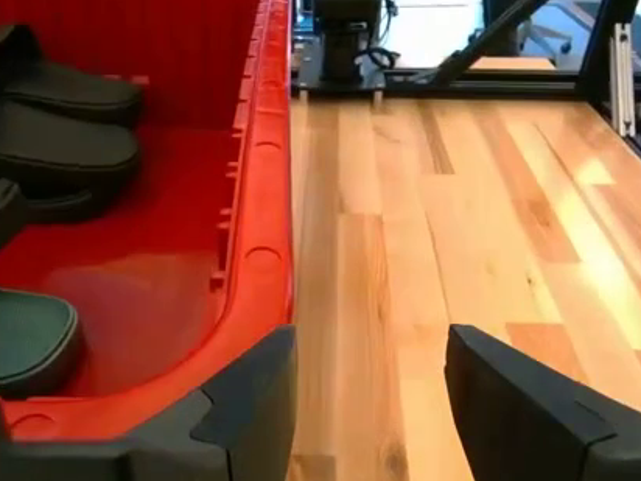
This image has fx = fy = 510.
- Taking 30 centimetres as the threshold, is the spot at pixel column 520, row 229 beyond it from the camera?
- yes
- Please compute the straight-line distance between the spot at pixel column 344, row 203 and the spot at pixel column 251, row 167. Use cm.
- The straight-line distance between the spot at pixel column 344, row 203 and the spot at pixel column 251, row 167 is 35.3 centimetres.
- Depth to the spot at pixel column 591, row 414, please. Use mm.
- The distance between the lens and the spot at pixel column 591, row 414 is 64 millimetres.
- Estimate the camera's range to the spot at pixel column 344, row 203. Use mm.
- From where the picture was taken, the spot at pixel column 344, row 203 is about 530 millimetres away.
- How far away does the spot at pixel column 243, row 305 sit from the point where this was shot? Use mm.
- The camera sees the spot at pixel column 243, row 305 at a depth of 128 millimetres.
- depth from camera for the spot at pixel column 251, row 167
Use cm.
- From the viewpoint of this photo, the spot at pixel column 251, row 167 is 18.0 centimetres away.
